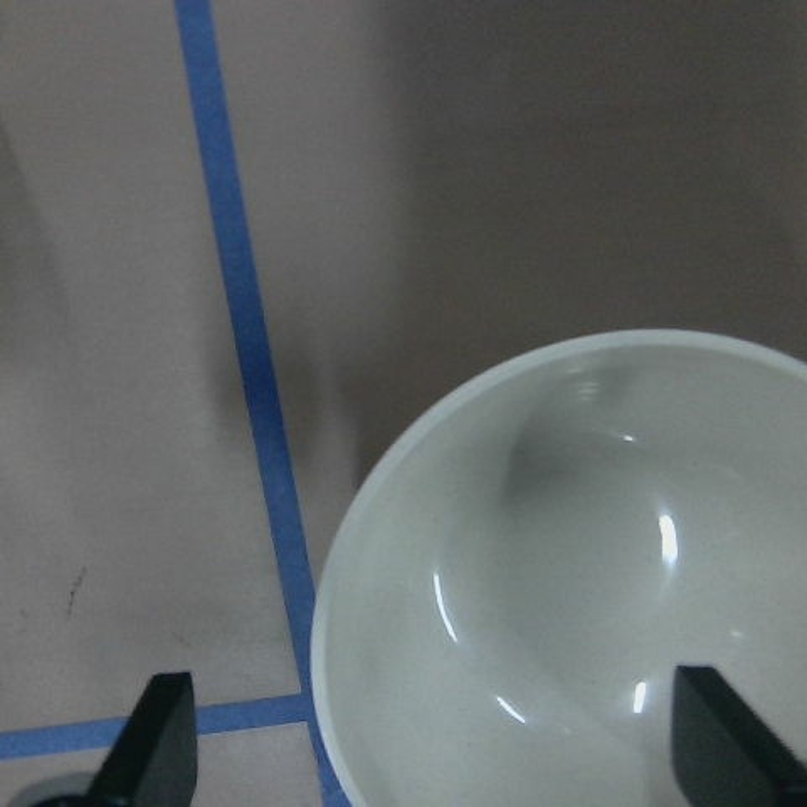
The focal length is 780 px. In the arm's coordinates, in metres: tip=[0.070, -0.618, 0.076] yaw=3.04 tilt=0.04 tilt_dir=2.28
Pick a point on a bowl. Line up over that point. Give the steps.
Bowl: pixel (626, 505)
Going straight down, the gripper lands at: (401, 551)
Gap right in the image ≈ 0.070 m
Gap up in the image ≈ 0.013 m
Image right, in the arm's axes = (cos(yaw), sin(yaw)) = (cos(3.04), sin(3.04)) = (-0.995, 0.101)
Image up, in the arm's axes = (-sin(yaw), cos(yaw)) = (-0.101, -0.995)
Move = gap right * image right + gap up * image up = 0.070 * (-0.995, 0.101) + 0.013 * (-0.101, -0.995) = (-0.071, -0.006) m
Goal = tip + move = (0.070, -0.618) + (-0.071, -0.006) = (-0.001, -0.624) m
Distance to move = sqrt((-0.071)^2 + (-0.006)^2) = 0.071 m
Lined up before moving (within 0.02 m)? 0.071 >= 0.02, so no
